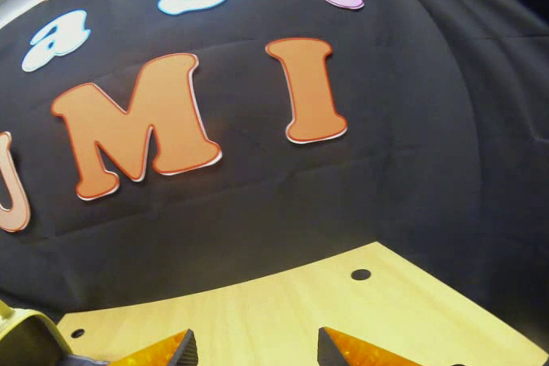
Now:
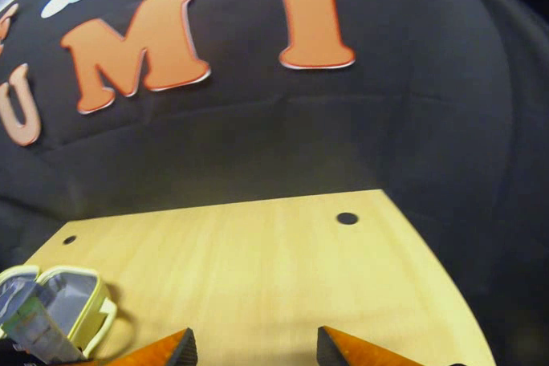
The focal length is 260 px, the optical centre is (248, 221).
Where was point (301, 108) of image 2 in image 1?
[305, 181]
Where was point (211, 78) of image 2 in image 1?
[222, 159]
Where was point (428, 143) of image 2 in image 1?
[412, 190]
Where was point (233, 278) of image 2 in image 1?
[294, 352]
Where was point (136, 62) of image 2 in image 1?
[142, 141]
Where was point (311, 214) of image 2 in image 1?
[327, 277]
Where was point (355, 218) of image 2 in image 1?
[368, 273]
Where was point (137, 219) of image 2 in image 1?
[151, 308]
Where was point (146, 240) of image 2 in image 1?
[175, 330]
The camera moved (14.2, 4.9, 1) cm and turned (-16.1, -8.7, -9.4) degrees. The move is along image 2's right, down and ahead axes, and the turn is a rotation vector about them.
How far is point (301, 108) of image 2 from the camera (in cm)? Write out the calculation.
Match in image 1: (305, 181)
Lens distortion: too large to triangulate
Depth ≈ 54.7 cm
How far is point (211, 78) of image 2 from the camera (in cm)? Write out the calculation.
Match in image 1: (222, 159)
Lens distortion: too large to triangulate
Depth ≈ 49.3 cm
